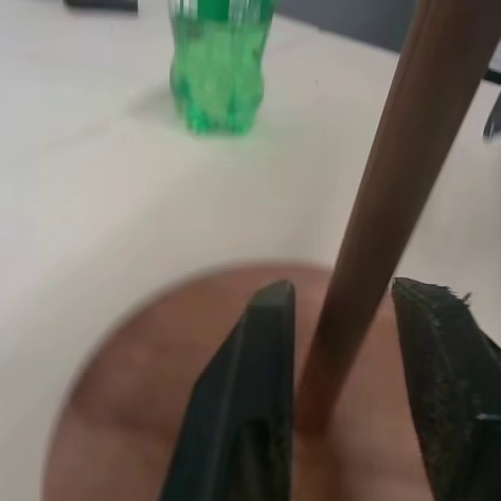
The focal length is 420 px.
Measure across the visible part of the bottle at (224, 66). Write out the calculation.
Actual size: about 5.5 cm
Opposite edges: (172, 66), (261, 66)
Apparent size = 261 - 172 = 89 px
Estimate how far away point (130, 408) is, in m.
0.121
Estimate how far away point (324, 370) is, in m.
0.105
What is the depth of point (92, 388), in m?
0.124
